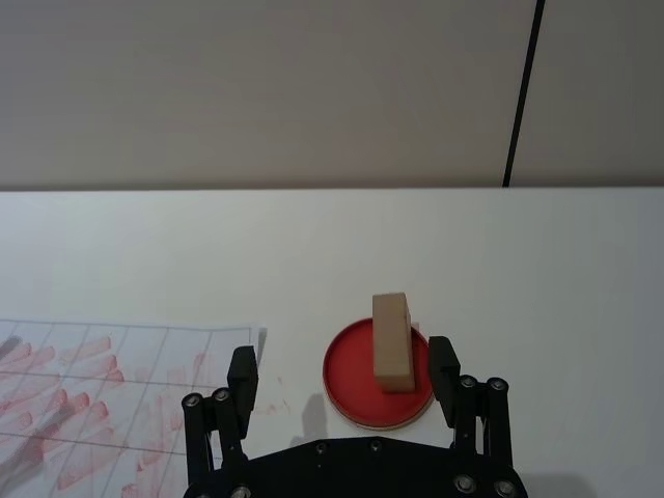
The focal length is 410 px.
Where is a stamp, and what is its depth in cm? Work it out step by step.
Position in the image: (391, 341)
Endpoints: (389, 292), (395, 392)
Size in pixels = √((395 - 389)² + (392 - 292)²) = 100 px
Actual size ≈ 5.8 cm
Distance = focal length · actual size / size in pixels = 410 · 5.8 / 100 = 23.8 cm
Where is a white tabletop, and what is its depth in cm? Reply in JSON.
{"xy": [582, 300], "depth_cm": 26.6}
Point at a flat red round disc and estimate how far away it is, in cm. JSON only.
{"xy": [353, 376], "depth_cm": 25.5}
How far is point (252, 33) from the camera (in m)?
0.286
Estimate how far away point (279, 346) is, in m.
0.281
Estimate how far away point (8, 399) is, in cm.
29.7
